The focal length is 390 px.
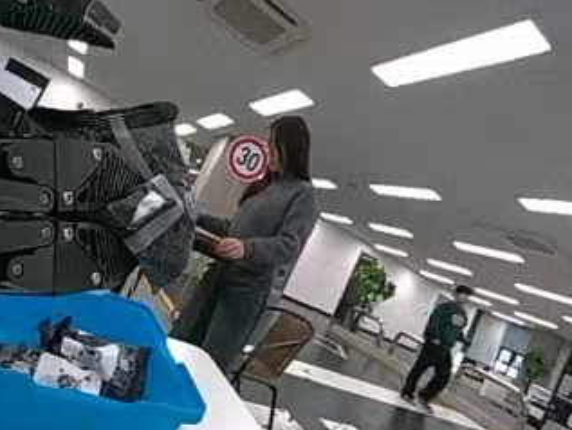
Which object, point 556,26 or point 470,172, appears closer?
point 556,26

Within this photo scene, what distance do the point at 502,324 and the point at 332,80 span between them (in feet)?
16.262

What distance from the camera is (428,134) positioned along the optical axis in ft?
12.268

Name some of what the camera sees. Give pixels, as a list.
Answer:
- packet (174, 165)

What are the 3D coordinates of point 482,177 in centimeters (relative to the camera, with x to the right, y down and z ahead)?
(200.2, -37.8, 408.5)

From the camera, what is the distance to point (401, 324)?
252.59 inches

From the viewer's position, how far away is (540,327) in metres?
6.126

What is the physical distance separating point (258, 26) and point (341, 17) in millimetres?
783

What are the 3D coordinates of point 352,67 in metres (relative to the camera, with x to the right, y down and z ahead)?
(0.550, -1.225, 3.278)

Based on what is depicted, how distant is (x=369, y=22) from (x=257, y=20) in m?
0.958

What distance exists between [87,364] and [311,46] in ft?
10.636

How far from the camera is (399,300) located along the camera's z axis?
6.506 metres

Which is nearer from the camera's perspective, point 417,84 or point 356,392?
point 417,84

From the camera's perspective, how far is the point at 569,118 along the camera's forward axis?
2757 millimetres

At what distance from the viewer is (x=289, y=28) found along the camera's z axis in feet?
10.087

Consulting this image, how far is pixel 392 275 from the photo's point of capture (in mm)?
6604

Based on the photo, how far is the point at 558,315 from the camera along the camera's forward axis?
611.5 centimetres

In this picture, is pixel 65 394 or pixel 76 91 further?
pixel 76 91
